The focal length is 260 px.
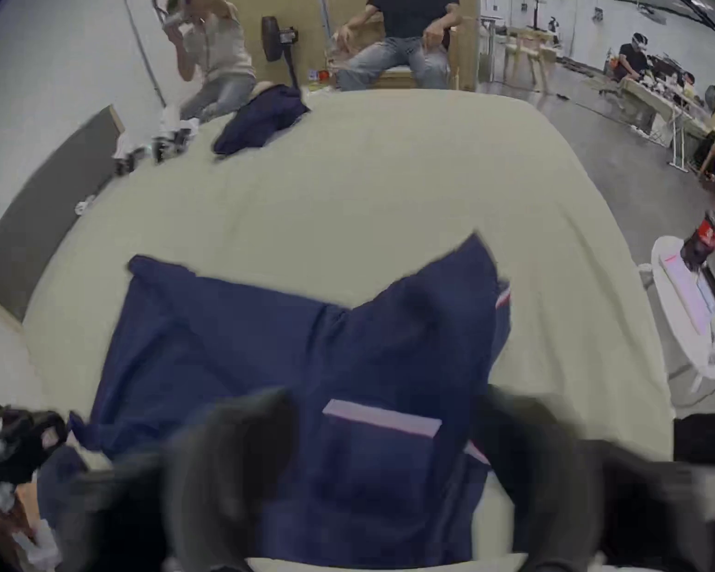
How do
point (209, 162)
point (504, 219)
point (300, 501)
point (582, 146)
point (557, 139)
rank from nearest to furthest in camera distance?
point (300, 501) → point (504, 219) → point (557, 139) → point (209, 162) → point (582, 146)

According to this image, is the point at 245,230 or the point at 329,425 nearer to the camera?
the point at 329,425

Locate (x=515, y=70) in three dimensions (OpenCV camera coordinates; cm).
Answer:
(164.6, -233.2, 183.0)

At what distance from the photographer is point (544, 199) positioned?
333mm

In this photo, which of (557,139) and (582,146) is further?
(582,146)

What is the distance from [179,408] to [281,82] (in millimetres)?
2012

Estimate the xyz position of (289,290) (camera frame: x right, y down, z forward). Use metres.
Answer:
(-0.083, 0.005, 0.314)

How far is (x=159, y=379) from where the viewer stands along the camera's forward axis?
26.2 cm

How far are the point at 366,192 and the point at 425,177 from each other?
100 millimetres

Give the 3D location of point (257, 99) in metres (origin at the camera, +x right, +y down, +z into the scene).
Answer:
(-0.307, -0.544, 0.615)

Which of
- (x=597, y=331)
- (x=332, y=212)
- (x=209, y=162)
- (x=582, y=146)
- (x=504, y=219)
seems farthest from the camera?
(x=582, y=146)

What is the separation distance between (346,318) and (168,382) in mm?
241

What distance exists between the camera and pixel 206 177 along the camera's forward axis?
0.547 m

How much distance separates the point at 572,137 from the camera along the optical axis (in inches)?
49.98

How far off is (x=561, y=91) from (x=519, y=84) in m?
0.602

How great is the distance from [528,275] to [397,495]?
0.270 meters

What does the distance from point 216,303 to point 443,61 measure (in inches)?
48.50

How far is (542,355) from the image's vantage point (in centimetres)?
21.8

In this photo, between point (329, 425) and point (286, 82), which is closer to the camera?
point (329, 425)

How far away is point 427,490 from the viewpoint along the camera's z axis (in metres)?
0.152

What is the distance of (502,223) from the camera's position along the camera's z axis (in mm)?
318

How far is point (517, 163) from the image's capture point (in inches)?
15.46

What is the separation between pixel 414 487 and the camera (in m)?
0.154
